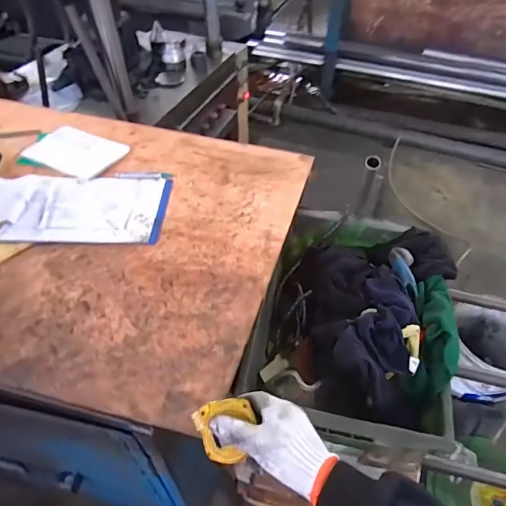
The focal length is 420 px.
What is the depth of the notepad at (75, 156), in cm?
112.1
